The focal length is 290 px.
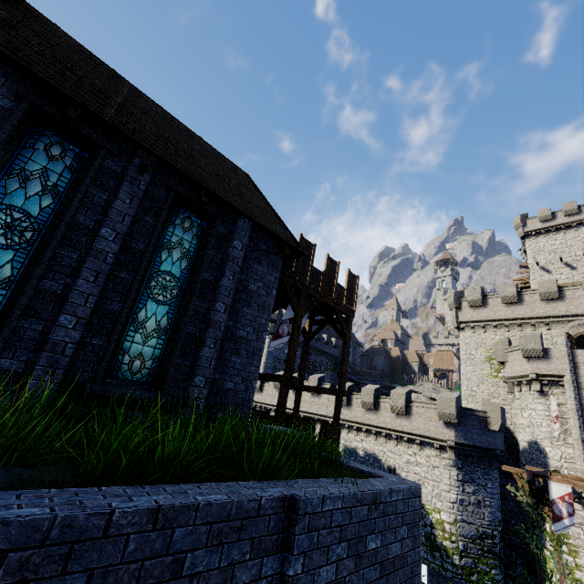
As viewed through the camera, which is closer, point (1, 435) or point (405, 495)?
point (1, 435)

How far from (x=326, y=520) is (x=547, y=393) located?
2752 cm

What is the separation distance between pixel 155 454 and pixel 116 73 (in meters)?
10.6

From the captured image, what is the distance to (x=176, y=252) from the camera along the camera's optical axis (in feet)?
25.2

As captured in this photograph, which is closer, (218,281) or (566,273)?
(218,281)

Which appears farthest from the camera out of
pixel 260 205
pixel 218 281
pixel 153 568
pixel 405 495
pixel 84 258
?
pixel 260 205

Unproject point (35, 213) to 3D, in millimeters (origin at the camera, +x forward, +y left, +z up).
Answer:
(5781, 5086, 1545)

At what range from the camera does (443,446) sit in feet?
74.4

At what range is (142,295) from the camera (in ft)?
22.9

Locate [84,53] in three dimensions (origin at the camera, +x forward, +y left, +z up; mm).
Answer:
(7992, 5682, 6531)

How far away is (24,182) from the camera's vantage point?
5.73m

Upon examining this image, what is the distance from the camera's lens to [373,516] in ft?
14.3

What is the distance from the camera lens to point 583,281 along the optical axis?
83.6ft

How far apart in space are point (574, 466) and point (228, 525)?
1119 inches

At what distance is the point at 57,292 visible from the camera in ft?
18.6

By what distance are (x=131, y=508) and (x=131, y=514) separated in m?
0.04

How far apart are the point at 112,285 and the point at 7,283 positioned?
5.41 feet

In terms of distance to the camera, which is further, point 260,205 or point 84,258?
point 260,205

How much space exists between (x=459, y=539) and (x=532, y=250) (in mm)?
36282

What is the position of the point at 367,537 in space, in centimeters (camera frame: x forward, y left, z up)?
(418, -108, -350)

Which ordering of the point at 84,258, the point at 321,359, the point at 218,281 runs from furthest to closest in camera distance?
the point at 321,359, the point at 218,281, the point at 84,258

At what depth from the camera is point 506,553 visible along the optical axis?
21.2 metres

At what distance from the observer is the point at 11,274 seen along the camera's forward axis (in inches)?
213
